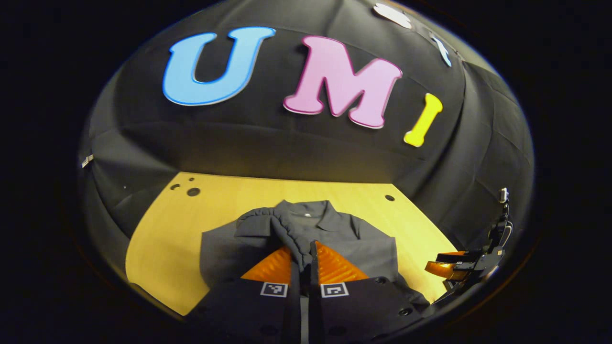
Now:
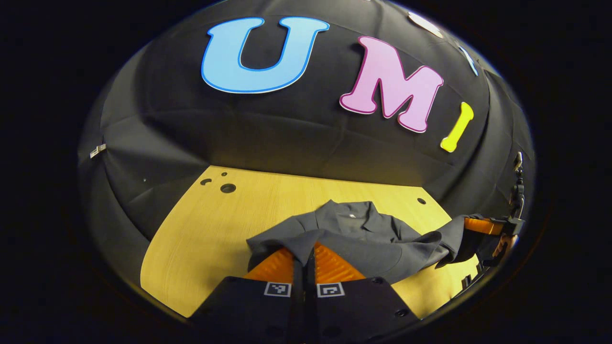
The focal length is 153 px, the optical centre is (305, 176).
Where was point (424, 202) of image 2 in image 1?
[393, 199]
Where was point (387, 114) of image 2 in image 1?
[336, 113]
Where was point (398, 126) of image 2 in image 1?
[351, 124]
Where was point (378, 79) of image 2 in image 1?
[323, 78]
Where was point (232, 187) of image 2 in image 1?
[197, 191]
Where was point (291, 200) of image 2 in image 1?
[248, 202]
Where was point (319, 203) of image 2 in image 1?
[275, 204]
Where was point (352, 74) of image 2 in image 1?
[295, 75]
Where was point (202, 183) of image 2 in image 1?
[171, 188]
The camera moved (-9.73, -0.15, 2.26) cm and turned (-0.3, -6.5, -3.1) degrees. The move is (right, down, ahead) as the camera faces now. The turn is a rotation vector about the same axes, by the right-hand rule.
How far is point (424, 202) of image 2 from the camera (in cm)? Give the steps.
In image 1: (393, 199)
Lens distortion: too large to triangulate
Depth ≈ 60.1 cm
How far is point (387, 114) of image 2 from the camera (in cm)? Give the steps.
In image 1: (336, 113)
Lens distortion: too large to triangulate
Depth ≈ 39.9 cm
